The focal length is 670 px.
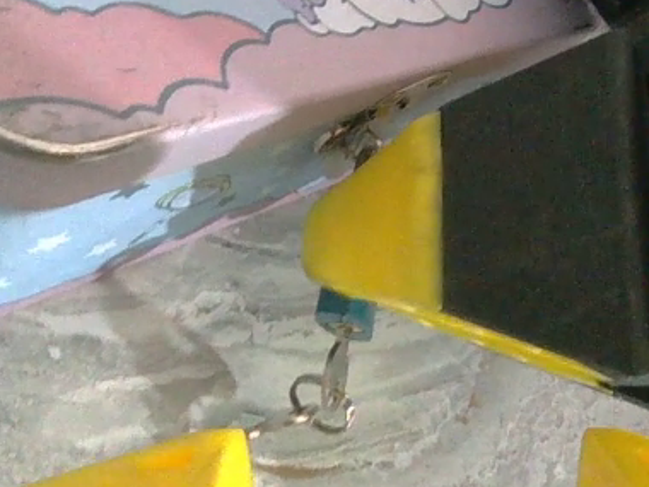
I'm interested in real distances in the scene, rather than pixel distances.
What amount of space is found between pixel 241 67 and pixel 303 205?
95 millimetres

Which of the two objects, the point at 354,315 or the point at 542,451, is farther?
the point at 542,451

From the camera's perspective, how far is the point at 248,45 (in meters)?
0.10

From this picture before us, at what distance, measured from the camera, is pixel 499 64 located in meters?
0.15

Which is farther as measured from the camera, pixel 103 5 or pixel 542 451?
pixel 542 451

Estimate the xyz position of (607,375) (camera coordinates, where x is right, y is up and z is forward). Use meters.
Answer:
(0.041, -0.019, 0.094)

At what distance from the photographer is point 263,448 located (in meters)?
0.16

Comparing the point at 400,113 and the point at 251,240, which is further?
the point at 251,240

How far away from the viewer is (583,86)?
0.10 m

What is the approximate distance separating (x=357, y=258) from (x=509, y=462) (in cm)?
10.9

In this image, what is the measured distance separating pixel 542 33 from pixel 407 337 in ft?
0.30

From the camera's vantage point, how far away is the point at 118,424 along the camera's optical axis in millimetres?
145

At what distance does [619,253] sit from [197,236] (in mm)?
104

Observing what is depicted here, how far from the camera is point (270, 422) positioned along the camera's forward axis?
0.16 meters

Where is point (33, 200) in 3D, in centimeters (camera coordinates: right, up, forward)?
(-3.7, 0.6, 9.1)

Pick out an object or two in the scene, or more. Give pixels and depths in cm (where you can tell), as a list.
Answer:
- dangling key [335, 356]
- box [106, 26]: 8.9 cm

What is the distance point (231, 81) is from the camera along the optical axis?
0.10m

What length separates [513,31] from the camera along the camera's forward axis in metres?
0.15
